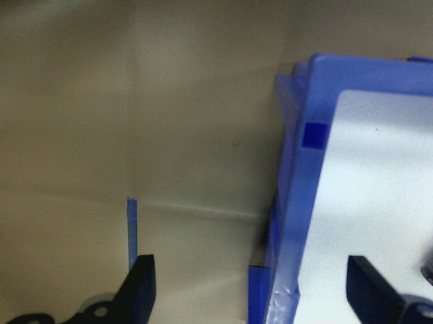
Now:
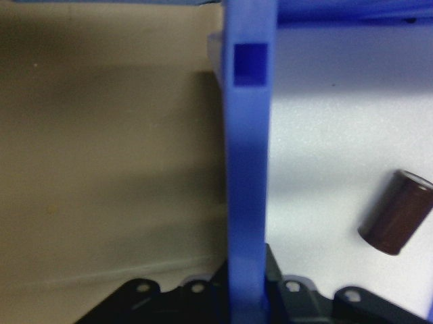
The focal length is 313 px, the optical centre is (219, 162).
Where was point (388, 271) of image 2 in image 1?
out of view
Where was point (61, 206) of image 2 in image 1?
[245, 144]
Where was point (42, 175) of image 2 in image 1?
[238, 109]
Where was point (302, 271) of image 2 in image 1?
on the gripper
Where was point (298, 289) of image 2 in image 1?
on the gripper
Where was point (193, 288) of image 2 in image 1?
on the gripper
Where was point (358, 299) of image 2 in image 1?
on the gripper
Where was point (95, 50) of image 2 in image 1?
out of view
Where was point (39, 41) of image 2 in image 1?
out of view
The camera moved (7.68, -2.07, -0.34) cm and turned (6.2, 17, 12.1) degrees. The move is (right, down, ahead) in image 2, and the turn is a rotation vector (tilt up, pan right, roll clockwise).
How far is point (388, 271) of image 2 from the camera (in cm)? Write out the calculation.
Same point in image 1: out of view, so can't triangulate
Depth ~ 37.4 cm
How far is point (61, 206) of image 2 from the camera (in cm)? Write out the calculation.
Same point in image 1: (245, 144)
Lens distortion: small
Without the rotation = (245, 144) rotated by (-6.2, -17, -12.1) degrees = (151, 183)
Shift in x = 151 - 61 = 90 px
Pixels from centre = 151 - 219 = -68 px
Depth = (focal length * move right - pixels from centre * move ahead) / shift = (313 * 7.68 - (-68) * (-0.34)) / 90 = (2403.84 - 23.12) / 90 = 2380.72 / 90 = 26.5 cm
